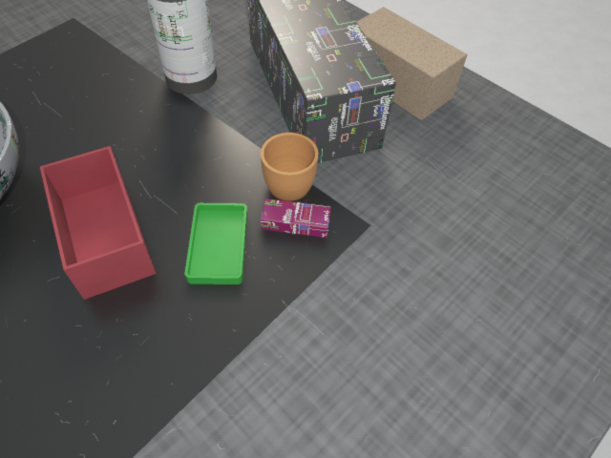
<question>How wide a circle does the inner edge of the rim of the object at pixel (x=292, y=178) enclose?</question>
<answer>Approximately 4.5cm</answer>
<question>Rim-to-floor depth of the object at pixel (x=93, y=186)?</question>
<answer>Approximately 4.4cm</answer>
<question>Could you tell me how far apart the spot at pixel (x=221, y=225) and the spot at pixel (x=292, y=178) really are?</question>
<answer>Approximately 7.5cm</answer>
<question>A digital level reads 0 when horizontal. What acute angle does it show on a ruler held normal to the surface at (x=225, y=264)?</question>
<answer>Approximately 90 deg</answer>
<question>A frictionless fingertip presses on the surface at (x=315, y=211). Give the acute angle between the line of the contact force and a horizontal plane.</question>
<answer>Approximately 90 deg</answer>
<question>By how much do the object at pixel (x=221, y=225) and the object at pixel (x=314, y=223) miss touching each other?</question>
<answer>Approximately 1.3cm</answer>
